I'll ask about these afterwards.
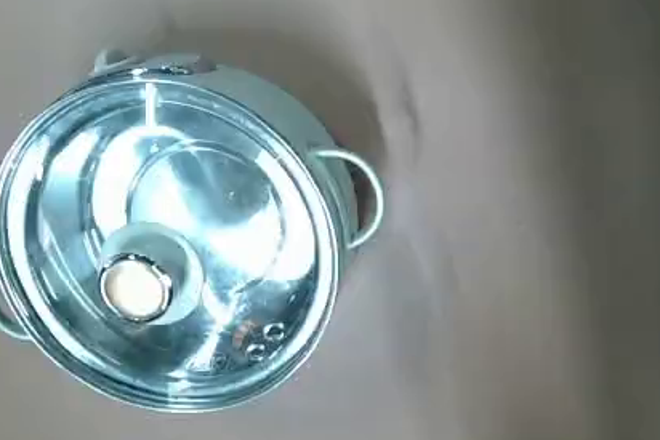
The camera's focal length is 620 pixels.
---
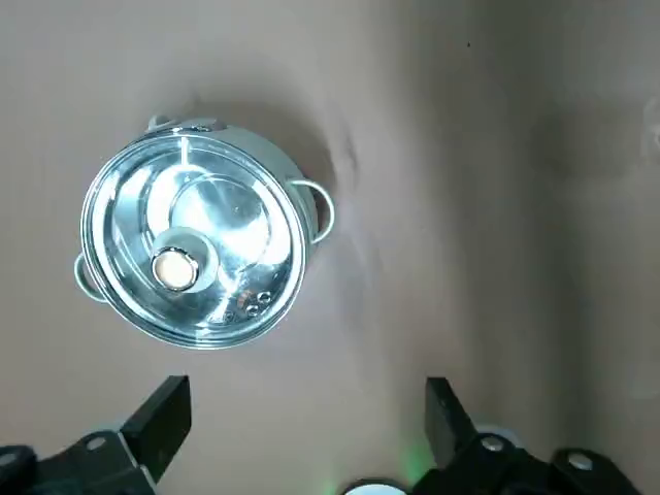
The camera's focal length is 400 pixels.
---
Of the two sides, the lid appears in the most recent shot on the left.
